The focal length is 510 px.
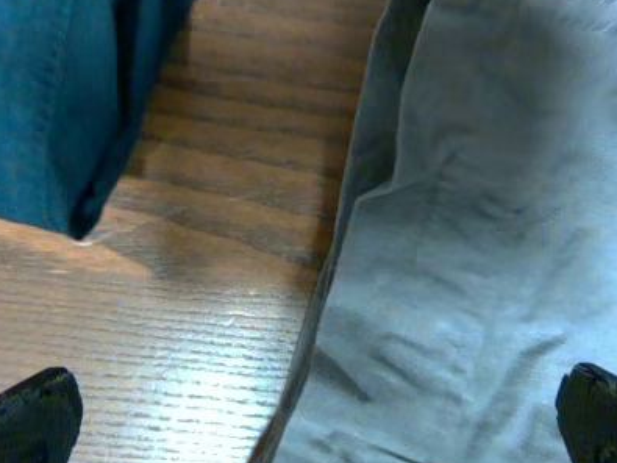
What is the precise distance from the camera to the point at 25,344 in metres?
0.176

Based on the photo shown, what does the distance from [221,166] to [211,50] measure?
4.0 centimetres

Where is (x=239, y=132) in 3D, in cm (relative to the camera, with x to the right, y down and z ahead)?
(-2.3, -3.4, 17.3)

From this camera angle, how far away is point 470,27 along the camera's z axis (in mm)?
172

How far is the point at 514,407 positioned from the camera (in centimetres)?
17.8

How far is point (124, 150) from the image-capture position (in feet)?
0.464

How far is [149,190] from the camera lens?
17.4cm

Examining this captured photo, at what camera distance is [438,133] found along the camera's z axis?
173mm

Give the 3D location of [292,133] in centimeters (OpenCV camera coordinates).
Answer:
(-0.5, -3.4, 17.3)

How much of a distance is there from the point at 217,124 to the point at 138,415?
0.103 meters

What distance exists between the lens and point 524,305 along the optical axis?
0.177m

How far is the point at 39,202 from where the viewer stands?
5.14 inches

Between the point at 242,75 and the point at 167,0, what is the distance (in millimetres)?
34

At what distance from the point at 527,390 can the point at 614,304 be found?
0.043m

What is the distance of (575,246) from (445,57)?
0.080 meters

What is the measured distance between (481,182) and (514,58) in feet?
0.146

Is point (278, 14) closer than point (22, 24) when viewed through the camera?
No

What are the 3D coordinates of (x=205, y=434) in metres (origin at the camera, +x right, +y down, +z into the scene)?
(-0.036, 0.070, 0.178)

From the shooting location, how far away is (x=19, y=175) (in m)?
0.129

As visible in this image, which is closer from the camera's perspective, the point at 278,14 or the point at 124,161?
the point at 124,161

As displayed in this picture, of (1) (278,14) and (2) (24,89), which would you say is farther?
(1) (278,14)
